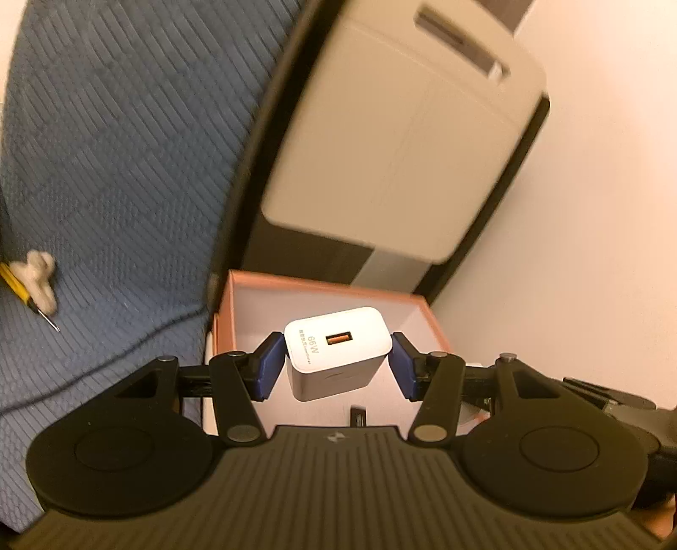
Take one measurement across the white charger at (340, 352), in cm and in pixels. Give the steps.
Physical size ≈ 4.3 cm
Opposite edges: (288, 363), (392, 342)
Size in the image = √((392 - 288)² + (363 - 342)²) = 106 px
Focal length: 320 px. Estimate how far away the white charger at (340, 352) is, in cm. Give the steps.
Distance from the camera = focal length × physical size / size in the image = 320 × 4.3 / 106 = 13.0 cm
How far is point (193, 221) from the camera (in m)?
0.37
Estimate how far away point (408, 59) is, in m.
0.29
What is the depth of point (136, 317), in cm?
39.1
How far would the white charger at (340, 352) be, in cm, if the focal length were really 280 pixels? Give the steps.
Distance from the camera = focal length × physical size / size in the image = 280 × 4.3 / 106 = 11.4 cm
